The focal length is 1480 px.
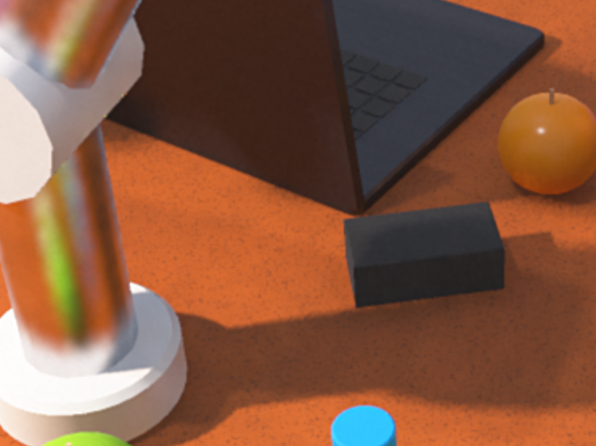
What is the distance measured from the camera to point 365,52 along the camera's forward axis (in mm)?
1010

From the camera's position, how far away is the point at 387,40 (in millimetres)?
1019

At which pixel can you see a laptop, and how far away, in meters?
(240,28), 0.832 meters

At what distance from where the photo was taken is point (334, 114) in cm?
83.1

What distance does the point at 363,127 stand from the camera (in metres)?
0.938

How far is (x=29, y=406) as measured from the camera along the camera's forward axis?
0.737m

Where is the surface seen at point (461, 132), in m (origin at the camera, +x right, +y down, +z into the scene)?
(0.105, -0.058, 0.949)

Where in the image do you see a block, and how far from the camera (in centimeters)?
(423,254), 80.8 centimeters

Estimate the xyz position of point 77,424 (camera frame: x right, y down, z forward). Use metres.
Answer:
(-0.107, 0.098, 0.737)

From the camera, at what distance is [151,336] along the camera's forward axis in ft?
2.516

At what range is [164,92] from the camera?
0.922 metres

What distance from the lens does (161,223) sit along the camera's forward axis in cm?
89.7
